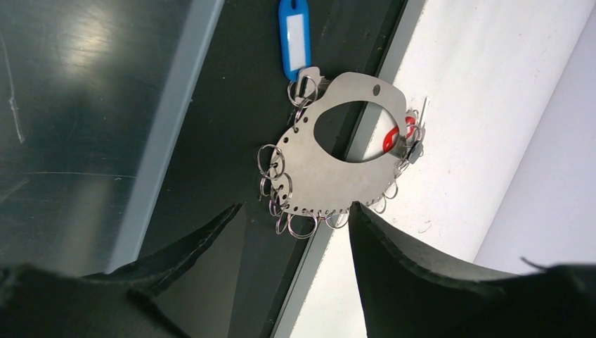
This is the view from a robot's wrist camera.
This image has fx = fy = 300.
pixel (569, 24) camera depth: 24.4 inches
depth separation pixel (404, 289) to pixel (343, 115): 6.7 inches
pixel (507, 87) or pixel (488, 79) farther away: Pixel (507, 87)
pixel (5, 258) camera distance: 5.0 inches
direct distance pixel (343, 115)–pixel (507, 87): 15.8 inches
